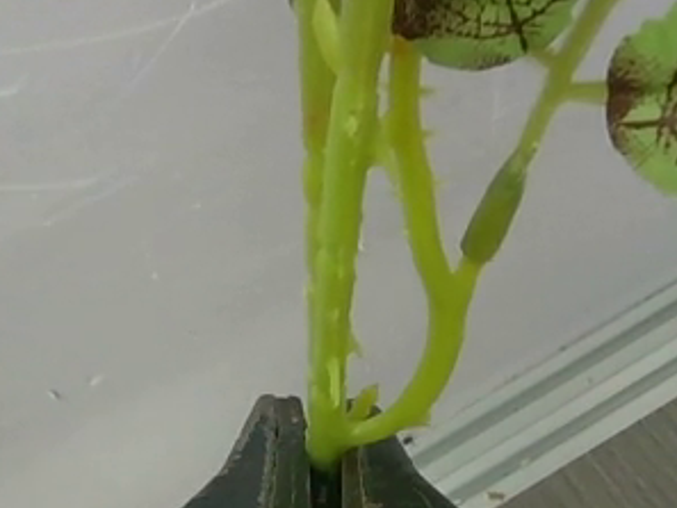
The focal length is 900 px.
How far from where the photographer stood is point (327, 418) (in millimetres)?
117

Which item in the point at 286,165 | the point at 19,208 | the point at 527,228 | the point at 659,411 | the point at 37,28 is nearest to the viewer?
the point at 37,28

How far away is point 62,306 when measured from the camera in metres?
0.306

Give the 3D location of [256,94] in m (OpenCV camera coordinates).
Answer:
(-0.025, -0.049, 0.280)

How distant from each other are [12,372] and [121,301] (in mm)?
47

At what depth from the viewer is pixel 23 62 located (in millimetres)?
237

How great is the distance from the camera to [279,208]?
321 millimetres

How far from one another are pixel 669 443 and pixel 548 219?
14.1cm

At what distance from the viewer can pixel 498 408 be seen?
19.33 inches

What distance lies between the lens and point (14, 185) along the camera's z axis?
0.861ft

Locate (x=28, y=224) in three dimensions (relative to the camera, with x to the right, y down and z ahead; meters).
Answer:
(-0.095, -0.009, 0.274)

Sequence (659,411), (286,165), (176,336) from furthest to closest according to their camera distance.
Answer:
(659,411) → (176,336) → (286,165)

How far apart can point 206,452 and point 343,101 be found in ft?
1.139

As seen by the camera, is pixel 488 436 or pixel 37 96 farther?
pixel 488 436

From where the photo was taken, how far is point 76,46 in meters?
0.240

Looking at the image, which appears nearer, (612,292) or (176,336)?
(176,336)

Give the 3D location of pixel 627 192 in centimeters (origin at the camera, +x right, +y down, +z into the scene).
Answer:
(13.7, -2.9, 42.4)

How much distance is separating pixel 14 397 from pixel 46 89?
0.134 metres

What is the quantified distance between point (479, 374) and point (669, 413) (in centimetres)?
10.0

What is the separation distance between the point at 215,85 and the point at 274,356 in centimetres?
15.0

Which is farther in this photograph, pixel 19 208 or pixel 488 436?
pixel 488 436

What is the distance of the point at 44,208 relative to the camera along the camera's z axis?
0.896ft

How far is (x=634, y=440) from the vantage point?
45.7 centimetres
